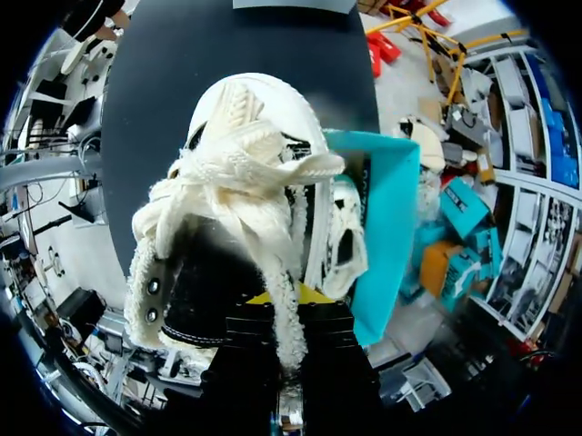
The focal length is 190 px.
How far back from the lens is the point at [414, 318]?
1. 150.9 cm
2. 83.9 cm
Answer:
1
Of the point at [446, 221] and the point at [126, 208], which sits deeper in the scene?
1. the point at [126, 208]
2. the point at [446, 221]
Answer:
2
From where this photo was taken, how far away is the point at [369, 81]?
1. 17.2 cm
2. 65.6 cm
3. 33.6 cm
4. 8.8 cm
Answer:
3
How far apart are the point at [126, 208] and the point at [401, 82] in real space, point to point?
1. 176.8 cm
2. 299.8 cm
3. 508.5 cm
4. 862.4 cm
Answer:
1
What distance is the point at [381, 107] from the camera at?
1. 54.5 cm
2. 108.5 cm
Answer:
2
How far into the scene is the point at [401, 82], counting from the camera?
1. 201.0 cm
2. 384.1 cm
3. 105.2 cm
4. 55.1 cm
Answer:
3
